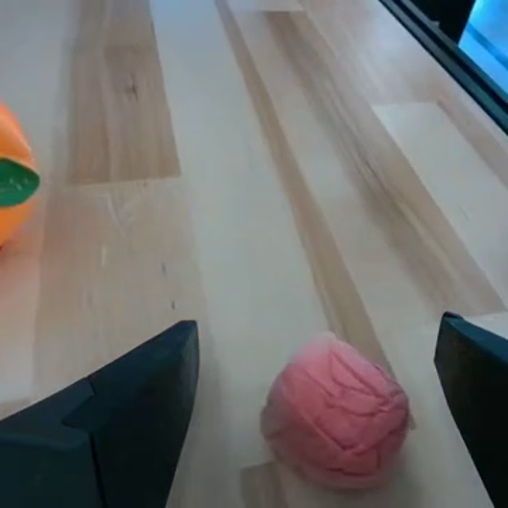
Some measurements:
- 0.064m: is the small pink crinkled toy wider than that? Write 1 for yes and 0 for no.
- 0
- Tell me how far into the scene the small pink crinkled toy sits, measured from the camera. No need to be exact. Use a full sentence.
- In this image, the depth of the small pink crinkled toy is roughly 0.09m.
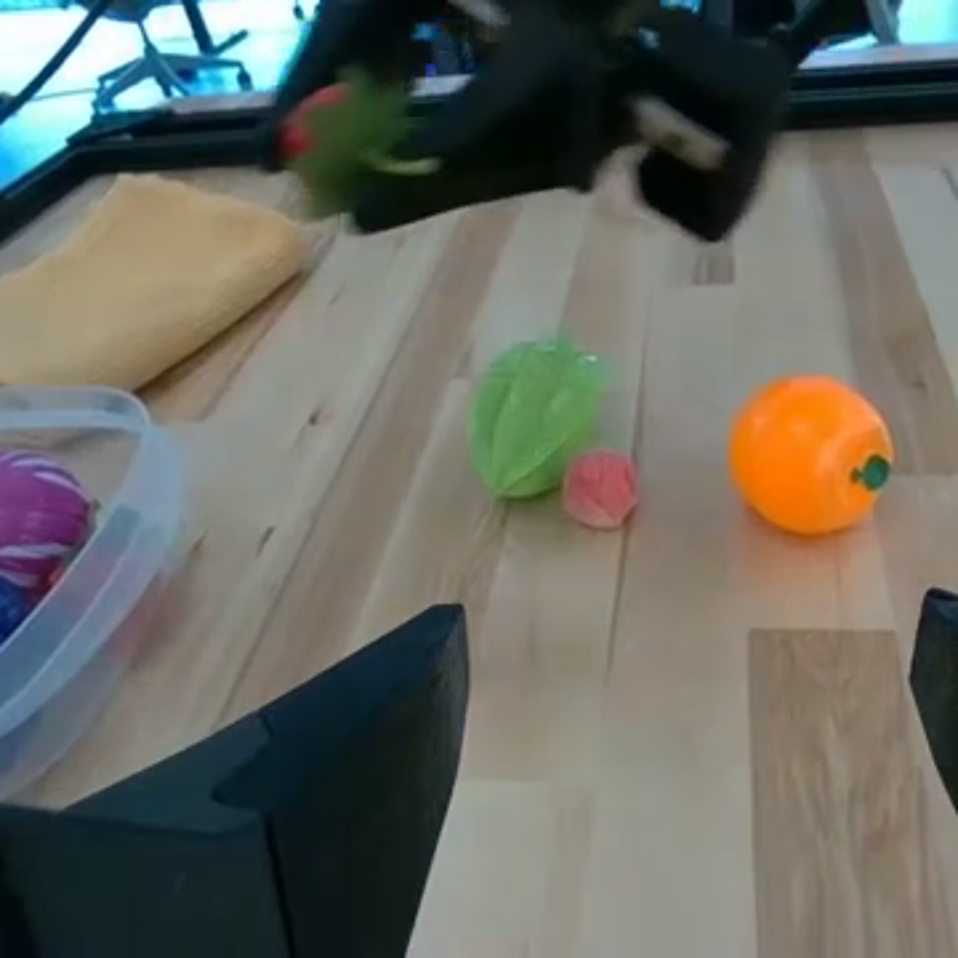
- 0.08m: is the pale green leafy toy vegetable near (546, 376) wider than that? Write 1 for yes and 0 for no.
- 0
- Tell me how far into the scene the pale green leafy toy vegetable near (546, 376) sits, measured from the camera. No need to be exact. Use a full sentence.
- In this image, the depth of the pale green leafy toy vegetable near (546, 376) is roughly 0.34m.
